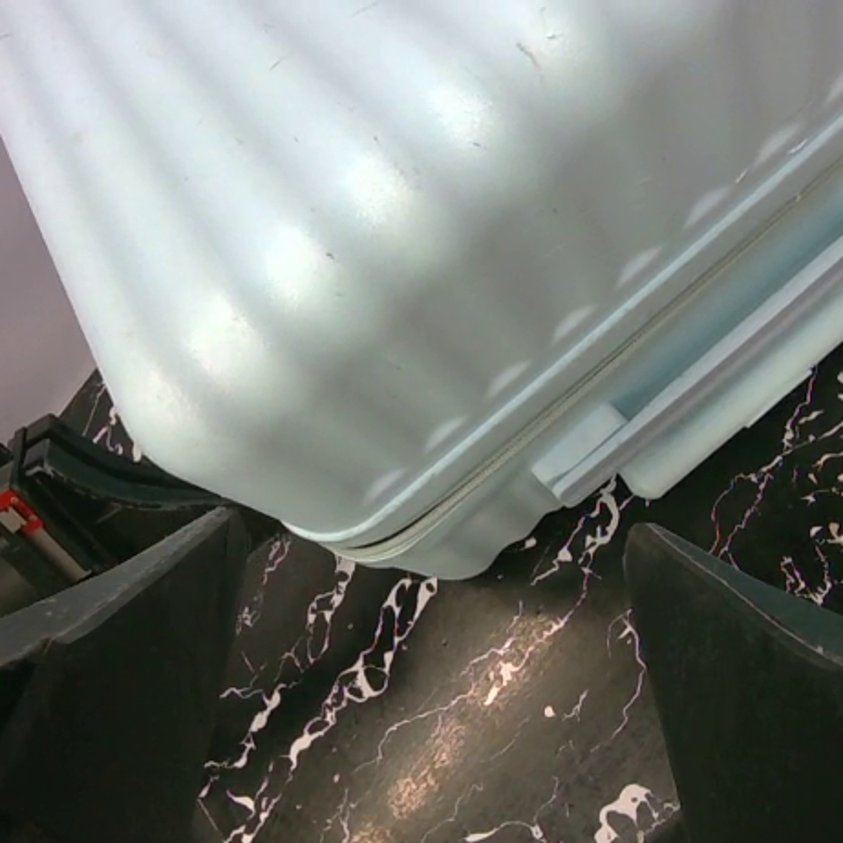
> Fingertip proximity: the zipper teeth at 401,540 or the suitcase handle at 730,384?
zipper teeth
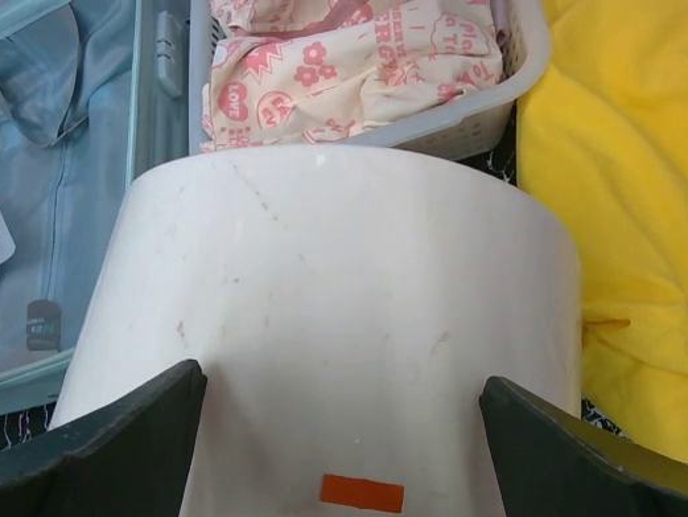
> Fingertip proximity: the white basket at 441,126 or the pink garment at 403,60?
white basket
